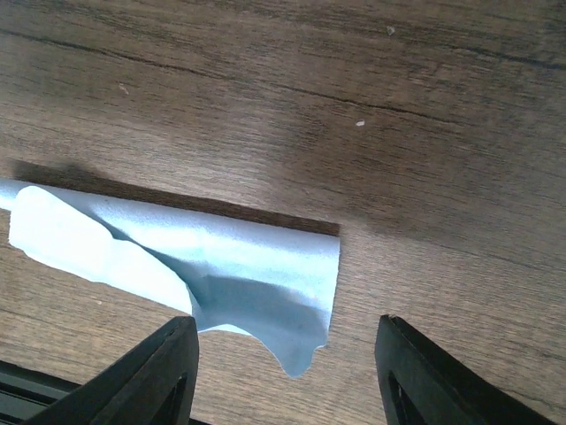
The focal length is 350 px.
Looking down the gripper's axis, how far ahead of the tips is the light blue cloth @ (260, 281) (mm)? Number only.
41
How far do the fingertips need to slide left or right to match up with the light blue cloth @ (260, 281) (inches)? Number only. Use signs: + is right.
-0.4
